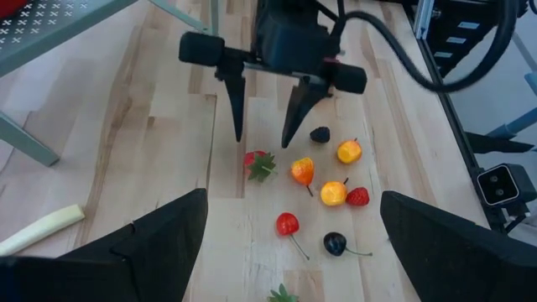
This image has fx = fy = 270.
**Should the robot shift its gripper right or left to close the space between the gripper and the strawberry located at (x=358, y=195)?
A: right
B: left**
A

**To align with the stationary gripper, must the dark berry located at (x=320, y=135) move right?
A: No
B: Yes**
A

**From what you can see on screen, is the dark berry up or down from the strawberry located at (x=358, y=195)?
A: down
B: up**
B

